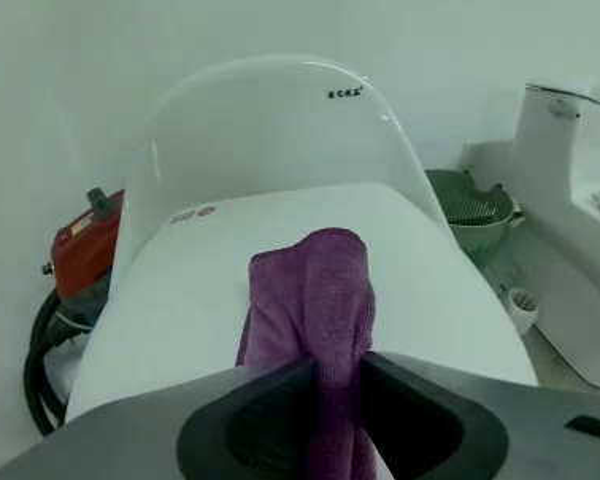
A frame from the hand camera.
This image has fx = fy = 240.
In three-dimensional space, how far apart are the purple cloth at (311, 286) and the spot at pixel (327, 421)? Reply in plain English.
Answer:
0.061 metres
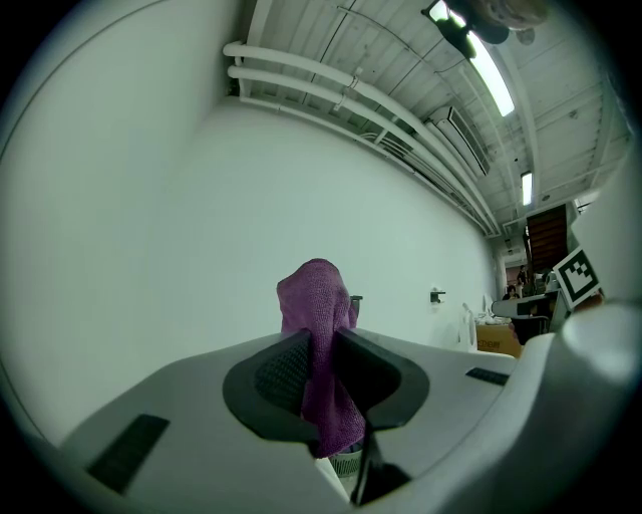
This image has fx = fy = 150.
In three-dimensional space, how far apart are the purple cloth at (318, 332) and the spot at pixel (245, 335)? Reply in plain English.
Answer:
0.773 metres
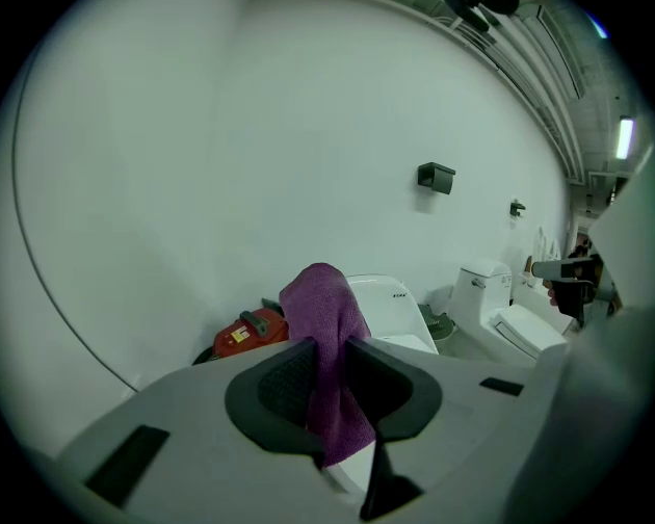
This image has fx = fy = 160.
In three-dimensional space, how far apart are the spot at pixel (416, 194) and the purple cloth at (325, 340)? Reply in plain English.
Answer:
0.900 metres
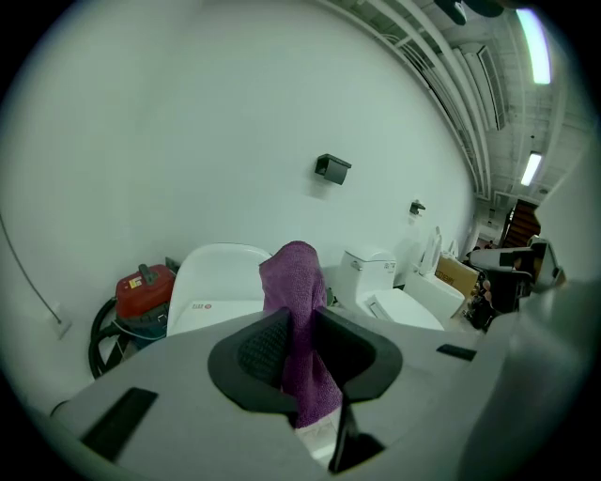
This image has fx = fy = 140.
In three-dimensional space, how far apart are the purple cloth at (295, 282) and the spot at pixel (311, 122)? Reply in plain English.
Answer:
0.933 metres
